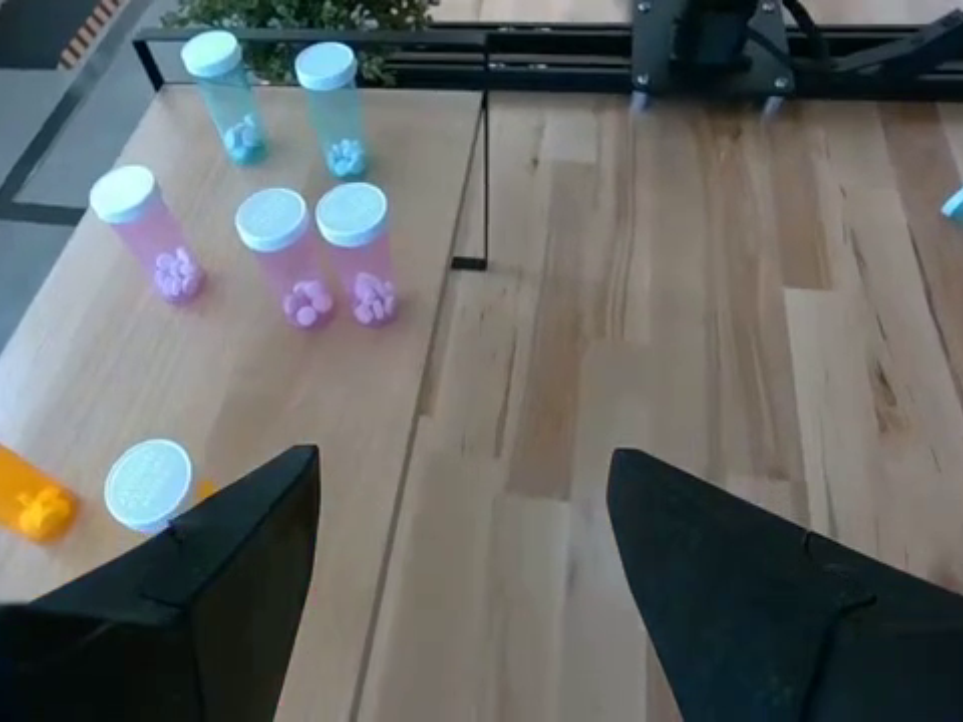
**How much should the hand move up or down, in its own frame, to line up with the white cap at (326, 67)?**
up by 8.2 cm

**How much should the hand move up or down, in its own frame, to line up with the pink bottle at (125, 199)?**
up by 3.0 cm

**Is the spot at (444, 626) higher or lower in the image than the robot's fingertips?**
lower

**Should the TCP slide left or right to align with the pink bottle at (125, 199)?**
left

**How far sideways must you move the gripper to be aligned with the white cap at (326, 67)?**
left by 5.1 cm

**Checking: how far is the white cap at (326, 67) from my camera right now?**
28.3 cm

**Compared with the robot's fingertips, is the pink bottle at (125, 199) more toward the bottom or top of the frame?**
top

